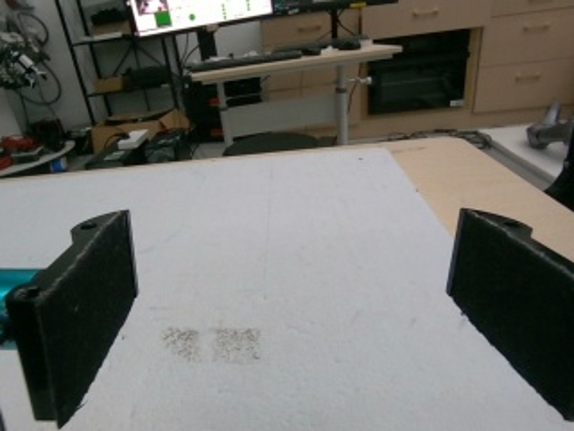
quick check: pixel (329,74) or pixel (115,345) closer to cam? pixel (115,345)
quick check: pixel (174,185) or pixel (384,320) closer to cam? pixel (384,320)
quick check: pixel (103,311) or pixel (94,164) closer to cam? pixel (103,311)
